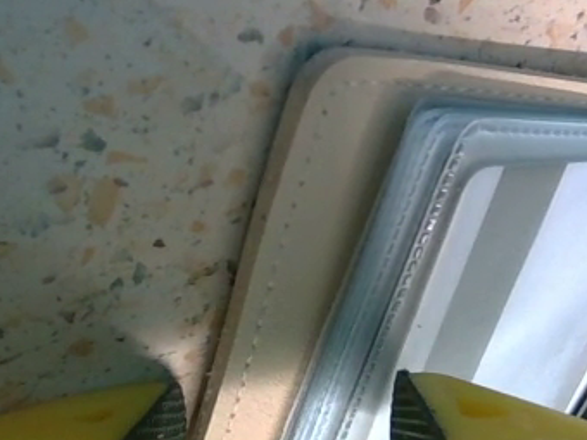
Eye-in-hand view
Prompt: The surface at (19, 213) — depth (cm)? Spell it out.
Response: Seven centimetres.

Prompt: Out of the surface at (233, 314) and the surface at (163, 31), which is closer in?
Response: The surface at (163, 31).

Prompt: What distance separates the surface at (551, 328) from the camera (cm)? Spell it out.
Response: Twelve centimetres.

